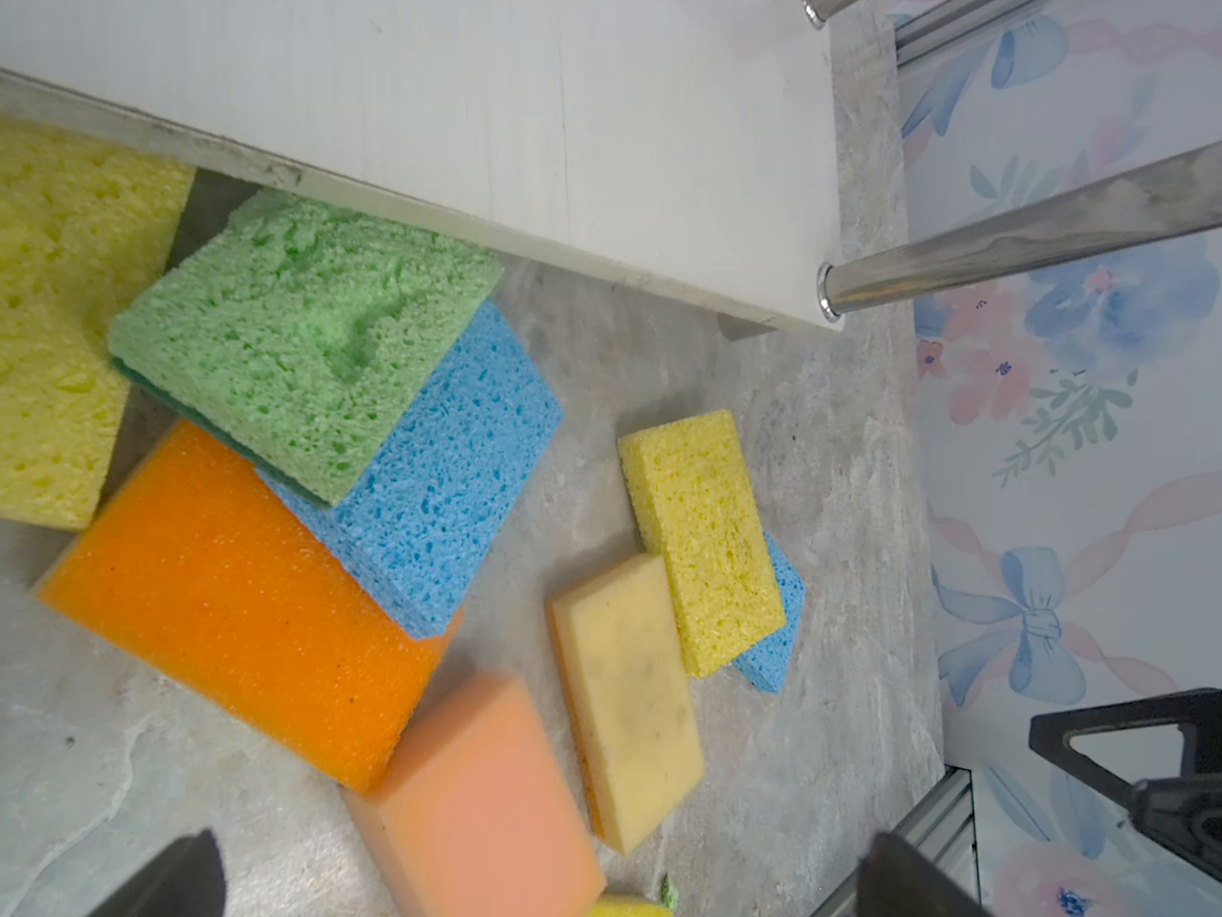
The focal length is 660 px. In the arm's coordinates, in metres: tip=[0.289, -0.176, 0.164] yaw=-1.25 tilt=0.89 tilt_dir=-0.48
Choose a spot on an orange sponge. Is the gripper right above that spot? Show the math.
Orange sponge: at (194, 575)
Where the gripper would land: (221, 715)
Error right in the picture ≈ -0.011 m
Error up in the picture ≈ 0.039 m
Picture right, in the arm's axes = (cos(yaw), sin(yaw)) = (cos(-1.25), sin(-1.25)) = (0.315, -0.949)
Picture up, in the arm's axes = (-sin(yaw), cos(yaw)) = (0.949, 0.315)
Move = error right × picture right + error up × picture up = -0.011 × (0.315, -0.949) + 0.039 × (0.949, 0.315) = (0.034, 0.023) m
Goal = tip + move = (0.289, -0.176) + (0.034, 0.023) = (0.323, -0.153) m
Length of the move = √(0.034² + 0.023²) = 0.041 m
Lined up (within 0.02 m)? 0.041 ≥ 0.02, so no
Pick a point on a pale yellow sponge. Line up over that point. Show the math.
Pale yellow sponge: at (682, 463)
Where the gripper would land: (221, 715)
Error right in the picture ≈ 0.225 m
Error up in the picture ≈ 0.091 m
Picture right, in the arm's axes = (cos(yaw), sin(yaw)) = (cos(-1.25), sin(-1.25)) = (0.315, -0.949)
Picture up, in the arm's axes = (-sin(yaw), cos(yaw)) = (0.949, 0.315)
Move = error right × picture right + error up × picture up = 0.225 × (0.315, -0.949) + 0.091 × (0.949, 0.315) = (0.157, -0.185) m
Goal = tip + move = (0.289, -0.176) + (0.157, -0.185) = (0.446, -0.361) m
Length of the move = √(0.157² + (-0.185)²) = 0.243 m
Already lined up (within 0.02 m)? 0.243 ≥ 0.02, so no
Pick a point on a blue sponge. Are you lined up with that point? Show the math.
Blue sponge: at (411, 530)
Where the gripper would land: (221, 715)
Error right in the picture ≈ 0.050 m
Error up in the picture ≈ 0.052 m
Picture right, in the arm's axes = (cos(yaw), sin(yaw)) = (cos(-1.25), sin(-1.25)) = (0.315, -0.949)
Picture up, in the arm's axes = (-sin(yaw), cos(yaw)) = (0.949, 0.315)
Move = error right × picture right + error up × picture up = 0.050 × (0.315, -0.949) + 0.052 × (0.949, 0.315) = (0.065, -0.031) m
Goal = tip + move = (0.289, -0.176) + (0.065, -0.031) = (0.354, -0.207) m
Length of the move = √(0.065² + (-0.031)²) = 0.072 m
Lined up (within 0.02 m)? 0.072 ≥ 0.02, so no
